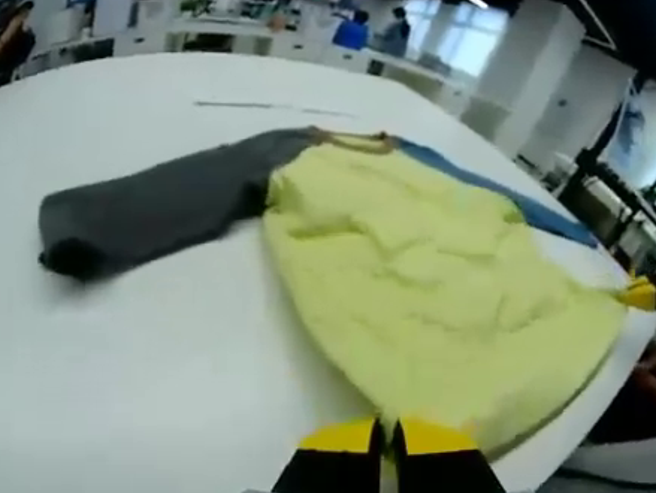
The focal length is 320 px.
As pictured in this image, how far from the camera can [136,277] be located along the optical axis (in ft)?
0.599

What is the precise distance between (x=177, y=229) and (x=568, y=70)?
520.3 centimetres

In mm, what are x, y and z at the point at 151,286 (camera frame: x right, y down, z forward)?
(-115, 21, 181)

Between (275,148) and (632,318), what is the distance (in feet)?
1.817

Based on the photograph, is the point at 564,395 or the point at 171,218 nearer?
the point at 564,395

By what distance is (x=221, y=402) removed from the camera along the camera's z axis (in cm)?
13.9

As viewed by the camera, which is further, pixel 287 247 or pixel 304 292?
pixel 287 247

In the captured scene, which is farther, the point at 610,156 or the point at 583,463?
the point at 610,156

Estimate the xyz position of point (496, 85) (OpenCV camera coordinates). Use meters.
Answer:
(2.120, -2.256, 3.427)

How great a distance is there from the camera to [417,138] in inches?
21.67

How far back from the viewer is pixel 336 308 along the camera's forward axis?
176mm

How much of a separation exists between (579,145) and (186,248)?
474.9cm

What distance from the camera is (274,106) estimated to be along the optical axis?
48.6 centimetres

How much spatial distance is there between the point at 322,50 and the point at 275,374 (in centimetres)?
250.6

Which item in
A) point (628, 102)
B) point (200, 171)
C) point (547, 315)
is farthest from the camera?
point (628, 102)

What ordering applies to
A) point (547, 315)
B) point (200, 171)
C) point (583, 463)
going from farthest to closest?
point (200, 171) → point (547, 315) → point (583, 463)

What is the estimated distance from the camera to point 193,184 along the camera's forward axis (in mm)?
262

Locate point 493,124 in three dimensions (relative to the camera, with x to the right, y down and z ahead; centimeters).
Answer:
(204.8, -165.3, 348.4)

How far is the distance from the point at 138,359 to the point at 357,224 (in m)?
0.180

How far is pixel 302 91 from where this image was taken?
601mm

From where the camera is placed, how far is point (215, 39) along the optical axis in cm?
355.8

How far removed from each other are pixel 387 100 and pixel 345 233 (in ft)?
2.096

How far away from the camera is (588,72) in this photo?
2830mm
